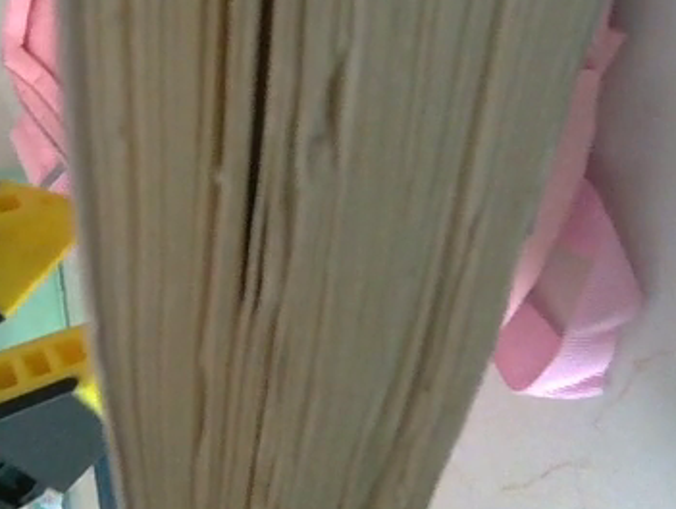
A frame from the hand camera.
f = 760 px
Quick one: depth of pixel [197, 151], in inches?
about 2.0 in

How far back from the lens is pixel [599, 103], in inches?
about 10.8 in

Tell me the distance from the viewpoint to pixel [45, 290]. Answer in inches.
about 25.5 in

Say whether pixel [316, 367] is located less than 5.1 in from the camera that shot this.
yep

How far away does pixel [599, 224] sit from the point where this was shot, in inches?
about 10.8 in

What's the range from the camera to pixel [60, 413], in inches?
about 8.9 in

